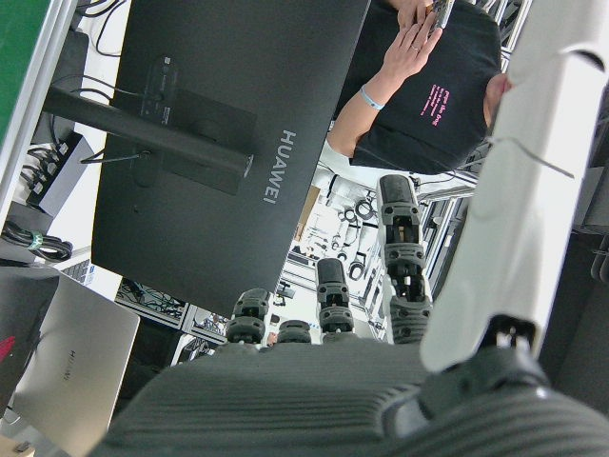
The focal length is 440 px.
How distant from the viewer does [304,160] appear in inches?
24.36

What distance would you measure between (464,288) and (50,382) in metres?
0.91

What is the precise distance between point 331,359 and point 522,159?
0.06 m

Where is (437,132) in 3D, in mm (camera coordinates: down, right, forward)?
(-259, 345, 1160)

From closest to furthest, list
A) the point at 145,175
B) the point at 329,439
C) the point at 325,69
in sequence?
the point at 329,439
the point at 325,69
the point at 145,175

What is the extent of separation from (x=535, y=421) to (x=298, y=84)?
58.0 centimetres

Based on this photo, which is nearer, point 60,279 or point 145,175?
point 145,175

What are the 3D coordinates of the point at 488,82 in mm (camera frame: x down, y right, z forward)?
(-397, 487, 1174)

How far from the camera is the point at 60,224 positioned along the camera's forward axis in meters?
0.80

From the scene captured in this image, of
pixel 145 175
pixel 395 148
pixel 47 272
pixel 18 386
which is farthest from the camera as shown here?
pixel 395 148

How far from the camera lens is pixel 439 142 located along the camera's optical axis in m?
1.17

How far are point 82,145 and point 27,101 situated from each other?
55.3 cm

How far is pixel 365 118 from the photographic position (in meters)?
1.10

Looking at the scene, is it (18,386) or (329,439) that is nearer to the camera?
(329,439)

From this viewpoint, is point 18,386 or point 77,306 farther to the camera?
point 18,386

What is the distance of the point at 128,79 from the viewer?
0.63 meters

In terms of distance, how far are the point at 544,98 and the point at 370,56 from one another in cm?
113.8

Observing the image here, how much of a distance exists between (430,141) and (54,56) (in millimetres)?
1037

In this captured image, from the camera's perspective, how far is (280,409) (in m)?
0.08

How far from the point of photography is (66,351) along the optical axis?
78.4 cm

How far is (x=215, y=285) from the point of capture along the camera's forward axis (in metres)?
0.70

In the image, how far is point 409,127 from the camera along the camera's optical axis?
45.26 inches

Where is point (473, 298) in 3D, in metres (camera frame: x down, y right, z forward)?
(0.011, 0.028, 0.075)
